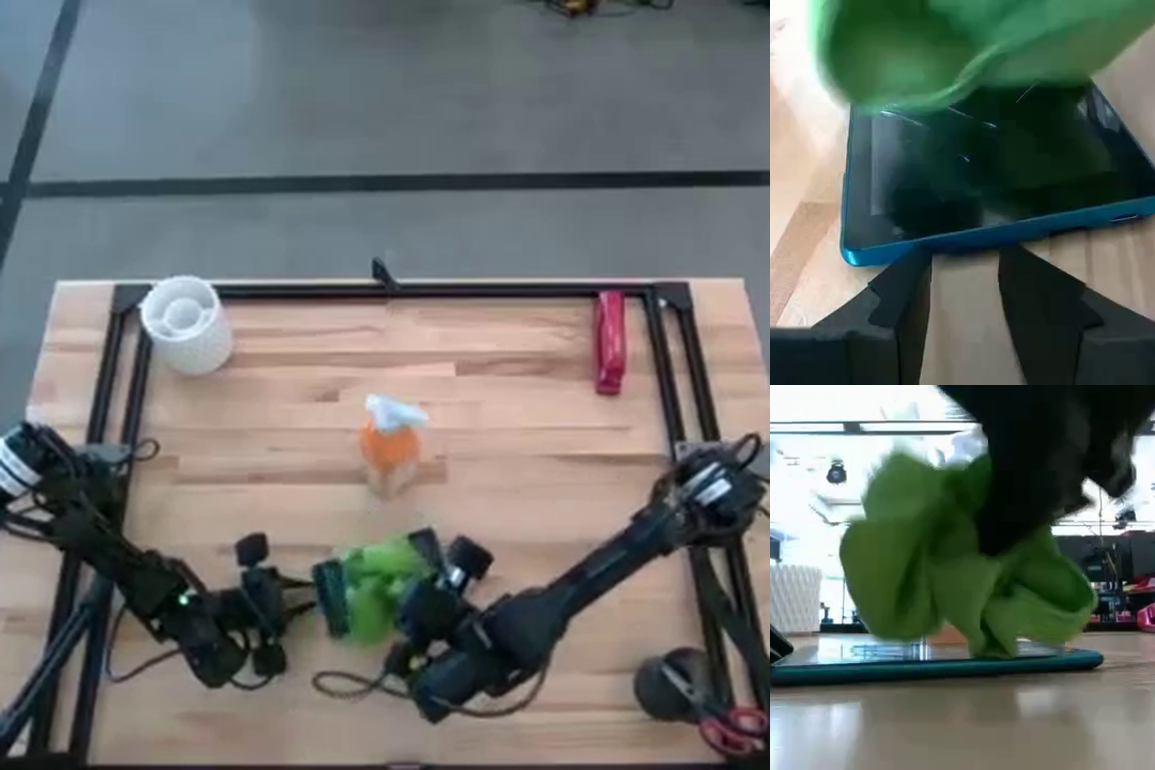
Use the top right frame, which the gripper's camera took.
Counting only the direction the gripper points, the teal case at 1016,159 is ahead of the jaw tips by 2.9 centimetres.
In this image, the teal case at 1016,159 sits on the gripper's right.
